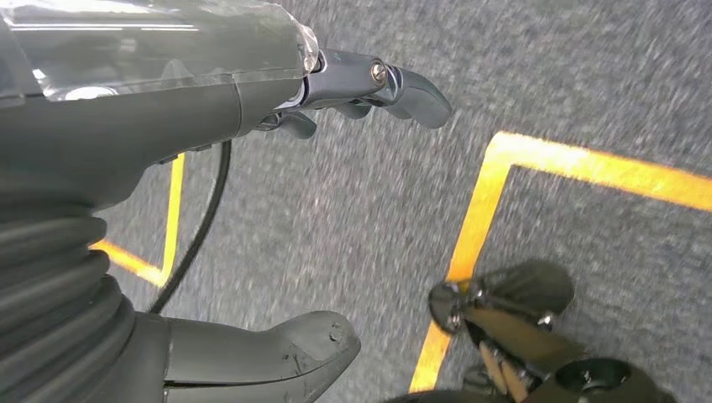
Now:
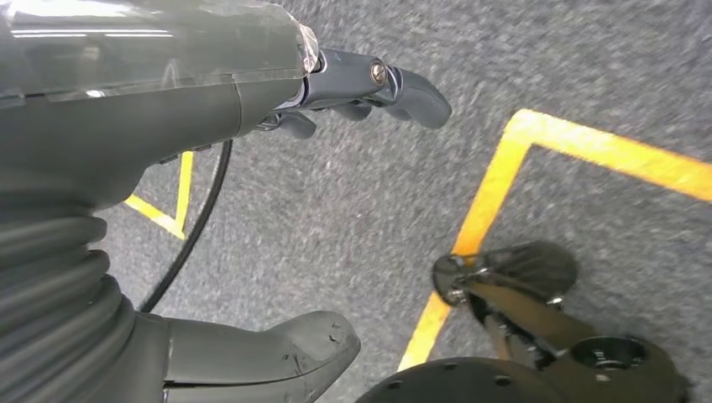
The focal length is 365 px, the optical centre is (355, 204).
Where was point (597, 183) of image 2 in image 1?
[579, 197]
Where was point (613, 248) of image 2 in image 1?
[604, 260]
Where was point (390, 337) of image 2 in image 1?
[391, 375]
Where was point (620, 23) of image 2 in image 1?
[577, 49]
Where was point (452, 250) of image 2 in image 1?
[447, 277]
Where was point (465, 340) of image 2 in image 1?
[468, 371]
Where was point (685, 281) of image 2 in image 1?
[679, 287]
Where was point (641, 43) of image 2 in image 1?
[600, 65]
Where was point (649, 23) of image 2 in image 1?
[603, 47]
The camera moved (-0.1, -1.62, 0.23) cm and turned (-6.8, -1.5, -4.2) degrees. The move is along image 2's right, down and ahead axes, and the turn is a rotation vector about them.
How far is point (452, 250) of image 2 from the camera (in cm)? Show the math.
In image 1: (447, 277)
Lens distortion: small
Without the rotation = (447, 277) rotated by (6.8, 1.5, 4.2) degrees = (452, 240)
Shift in y = 240 − 250 = -10 px
Pixels from centre = 240 − 204 = 36 px
Depth = (focal length × move down − pixels from centre × move ahead) ÷ shift = (365 × (-1.62) − 36 × 0.23) ÷ (-10) = (-591.3 − 8.28) ÷ (-10) = -599.58 ÷ (-10) = 60.0 cm
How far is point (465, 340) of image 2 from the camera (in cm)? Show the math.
In image 1: (468, 371)
Lens distortion: small
Without the rotation = (468, 371) rotated by (6.8, 1.5, 4.2) degrees = (462, 330)
Shift in y = 330 − 340 = -10 px
Pixels from centre = 330 − 204 = 126 px
Depth = (focal length × move down − pixels from centre × move ahead) ÷ shift = (365 × (-1.62) − 126 × 0.23) ÷ (-10) = (-591.3 − 28.98) ÷ (-10) = -620.28 ÷ (-10) = 62.0 cm
